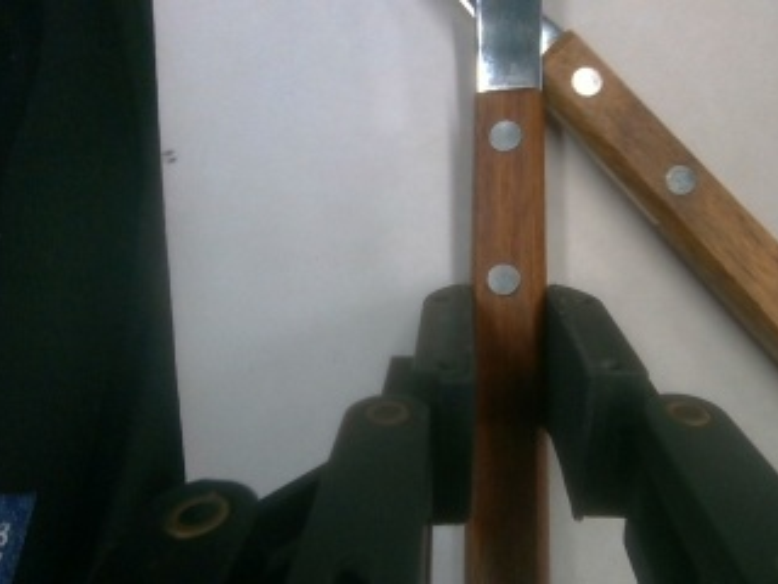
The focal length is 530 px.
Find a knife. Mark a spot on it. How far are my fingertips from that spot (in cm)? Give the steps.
Where the fingertips would meet: at (502, 322), depth ≈ 11.2 cm
Knife: at (506, 244), depth ≈ 8.7 cm
Forward = object depth - fingertip depth = 8.7 - 11.2 = -2.5 cm
Right of the fingertips ≈ -0.1 cm
Down from the fingertips ≈ -1.4 cm
Distance = √(forward² + right² + down²) = √((-2.5)² + (-0.1)² + (-1.4)²) = 2.9 cm
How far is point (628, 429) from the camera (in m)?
0.069
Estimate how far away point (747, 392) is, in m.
0.114
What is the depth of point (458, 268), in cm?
11.4
